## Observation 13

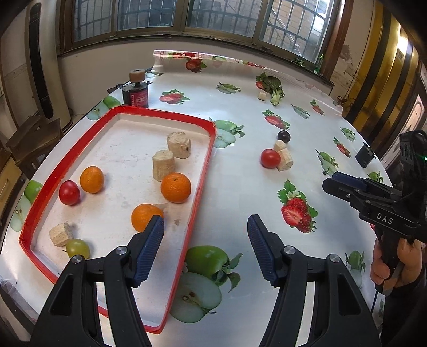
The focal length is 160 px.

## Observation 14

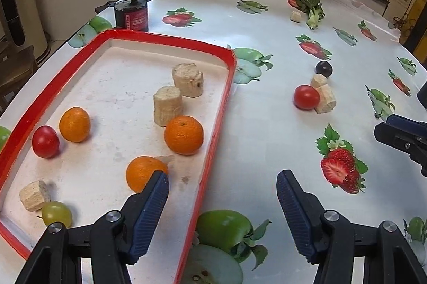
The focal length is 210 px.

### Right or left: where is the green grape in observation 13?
Left

